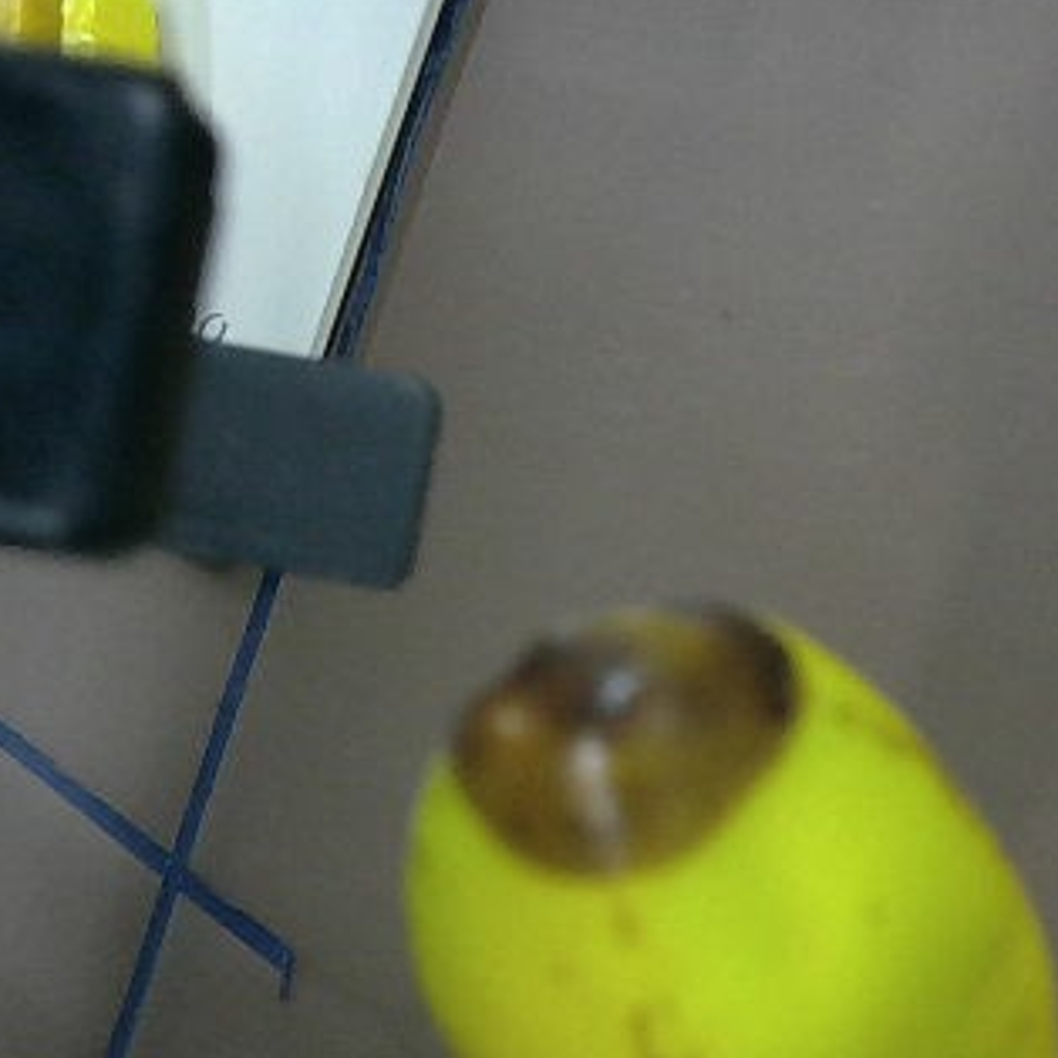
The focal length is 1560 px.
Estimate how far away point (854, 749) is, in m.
0.10
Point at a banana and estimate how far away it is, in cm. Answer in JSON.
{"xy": [732, 958], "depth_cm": 9.1}
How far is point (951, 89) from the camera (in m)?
0.43
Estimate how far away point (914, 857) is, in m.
0.10
